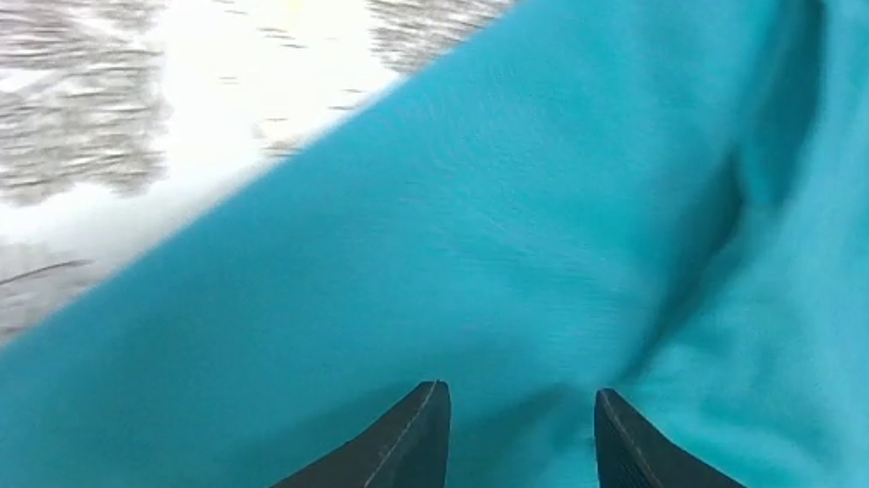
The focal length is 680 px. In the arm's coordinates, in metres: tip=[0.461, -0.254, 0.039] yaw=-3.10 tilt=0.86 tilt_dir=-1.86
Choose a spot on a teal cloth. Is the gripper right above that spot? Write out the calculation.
Teal cloth: at (751, 179)
Where the gripper would land: (496, 389)
Error right in the picture ≈ 0.068 m
Error up in the picture ≈ 0.052 m
Picture right, in the arm's axes = (cos(yaw), sin(yaw)) = (cos(-3.10), sin(-3.10)) = (-0.999, -0.042)
Picture up, in the arm's axes = (-sin(yaw), cos(yaw)) = (0.042, -0.999)
Move = error right × picture right + error up × picture up = 0.068 × (-0.999, -0.042) + 0.052 × (0.042, -0.999) = (-0.066, -0.055) m
Goal = tip + move = (0.461, -0.254) + (-0.066, -0.055) = (0.395, -0.309) m
Distance to move = √((-0.066)² + (-0.055)²) = 0.086 m
Lined up (within 0.02 m)? 0.086 ≥ 0.02, so no
